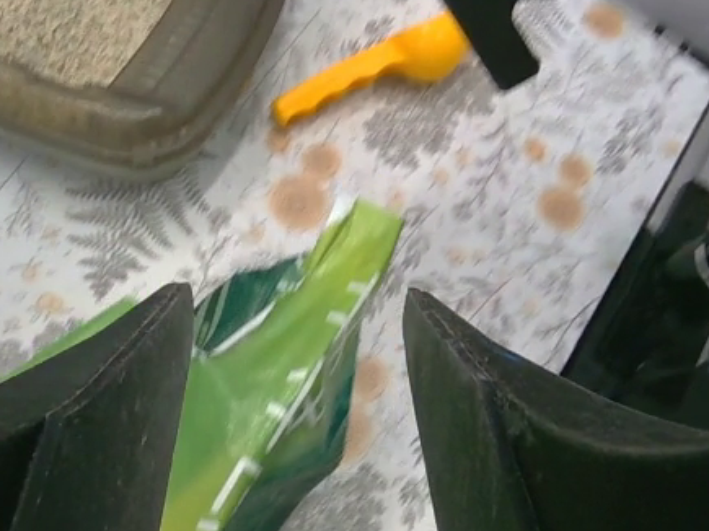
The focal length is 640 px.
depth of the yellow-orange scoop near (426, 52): 51cm.
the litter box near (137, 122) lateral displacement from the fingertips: Left 10cm.
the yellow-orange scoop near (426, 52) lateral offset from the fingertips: Right 10cm.
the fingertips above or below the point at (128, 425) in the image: Above.
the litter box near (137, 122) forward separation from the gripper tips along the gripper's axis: 23cm.
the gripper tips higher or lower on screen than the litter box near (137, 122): Lower.
